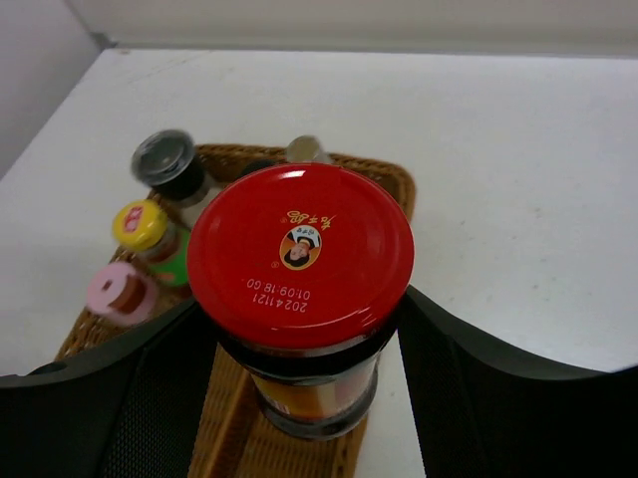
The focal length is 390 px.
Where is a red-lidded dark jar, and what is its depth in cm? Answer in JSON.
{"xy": [302, 249], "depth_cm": 10.9}
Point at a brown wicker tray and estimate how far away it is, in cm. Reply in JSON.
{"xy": [237, 443], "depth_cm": 33.0}
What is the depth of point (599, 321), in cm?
34.5
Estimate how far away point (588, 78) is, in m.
0.475
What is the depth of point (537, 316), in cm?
35.7
